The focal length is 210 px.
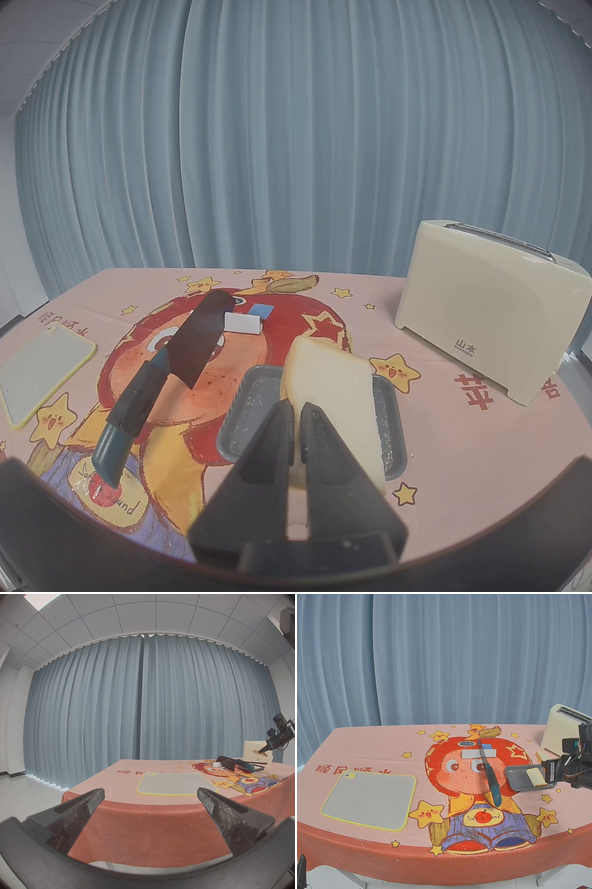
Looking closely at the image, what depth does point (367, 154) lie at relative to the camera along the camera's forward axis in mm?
724

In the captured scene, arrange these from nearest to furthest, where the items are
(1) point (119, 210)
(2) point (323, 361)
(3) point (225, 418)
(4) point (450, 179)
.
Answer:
1. (2) point (323, 361)
2. (3) point (225, 418)
3. (4) point (450, 179)
4. (1) point (119, 210)

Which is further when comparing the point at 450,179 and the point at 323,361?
the point at 450,179

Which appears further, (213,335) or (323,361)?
(213,335)

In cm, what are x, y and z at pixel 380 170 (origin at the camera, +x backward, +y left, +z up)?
(-75.7, -35.8, 53.5)

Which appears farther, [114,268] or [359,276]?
[114,268]

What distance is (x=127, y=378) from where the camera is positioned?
20.6 centimetres

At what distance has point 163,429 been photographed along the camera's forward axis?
0.513 ft

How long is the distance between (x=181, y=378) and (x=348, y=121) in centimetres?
98.1

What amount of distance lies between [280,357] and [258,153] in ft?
2.982

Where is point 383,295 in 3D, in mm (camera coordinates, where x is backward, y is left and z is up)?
(-381, -170, 2)

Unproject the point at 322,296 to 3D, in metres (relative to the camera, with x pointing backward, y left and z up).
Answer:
(-0.382, -0.049, -0.001)

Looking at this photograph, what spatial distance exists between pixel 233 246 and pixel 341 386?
40.18 inches

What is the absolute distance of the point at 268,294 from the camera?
15.58 inches

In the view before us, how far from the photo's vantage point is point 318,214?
0.875 m

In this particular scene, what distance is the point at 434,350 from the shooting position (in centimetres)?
24.2

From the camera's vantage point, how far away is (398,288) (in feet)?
1.330

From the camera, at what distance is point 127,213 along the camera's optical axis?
104.7 cm

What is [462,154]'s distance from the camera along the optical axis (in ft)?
2.042

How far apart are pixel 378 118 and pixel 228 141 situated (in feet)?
2.158

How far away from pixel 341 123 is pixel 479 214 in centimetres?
73.3

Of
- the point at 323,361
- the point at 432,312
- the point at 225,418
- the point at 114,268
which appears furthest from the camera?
the point at 114,268

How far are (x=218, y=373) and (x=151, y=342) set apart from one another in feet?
0.447
